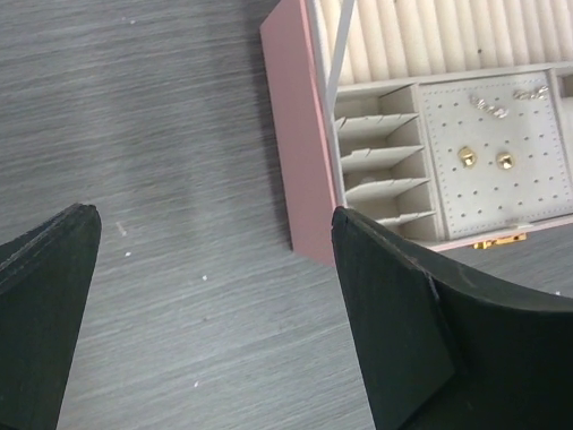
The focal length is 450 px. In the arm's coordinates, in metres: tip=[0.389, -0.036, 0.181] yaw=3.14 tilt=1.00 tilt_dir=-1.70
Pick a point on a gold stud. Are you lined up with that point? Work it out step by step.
Gold stud: at (468, 157)
Going straight down, the gripper lands at: (171, 214)
Offset right in the picture ~ 0.176 m
Offset up in the picture ~ 0.034 m
Picture right, in the arm's axes = (cos(yaw), sin(yaw)) = (cos(3.14), sin(3.14)) = (-1.000, 0.002)
Picture up, in the arm's axes = (-sin(yaw), cos(yaw)) = (-0.002, -1.000)
Move = offset right * picture right + offset up * picture up = 0.176 * (-1.000, 0.002) + 0.034 * (-0.002, -1.000) = (-0.176, -0.034) m
Target = tip + move = (0.389, -0.036) + (-0.176, -0.034) = (0.213, -0.070) m
Distance to move = sqrt((-0.176)**2 + (-0.034)**2) = 0.179 m
Lined up (within 0.02 m)? 0.179 >= 0.02, so no
